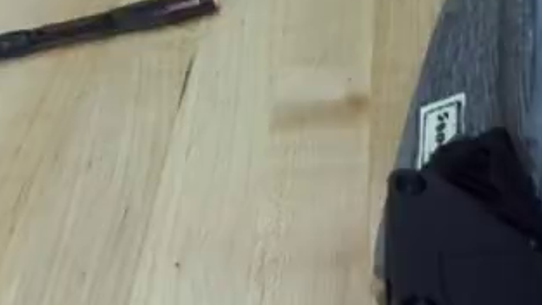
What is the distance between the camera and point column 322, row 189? I'd say 27.2 cm.
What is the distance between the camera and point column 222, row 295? I'd say 25.6 cm.
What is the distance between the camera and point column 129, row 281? I'd say 26.7 cm.
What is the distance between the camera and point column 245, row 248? I'd say 26.5 cm.
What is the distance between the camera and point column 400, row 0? I'd say 32.2 cm.
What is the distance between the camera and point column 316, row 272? I'd say 25.4 cm.
